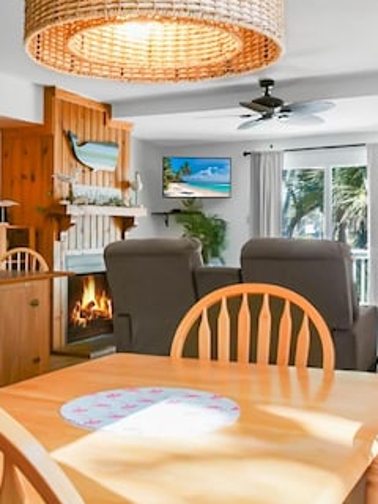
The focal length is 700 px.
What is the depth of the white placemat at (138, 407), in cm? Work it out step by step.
Endpoints: (59, 410), (239, 410)
Actual span ≈ 37.1 cm
Span in the image = 239 - 59 = 180 px
Distance from the camera = focal length × actual span / span in the image = 700 × 37.1 / 180 = 144.3 cm
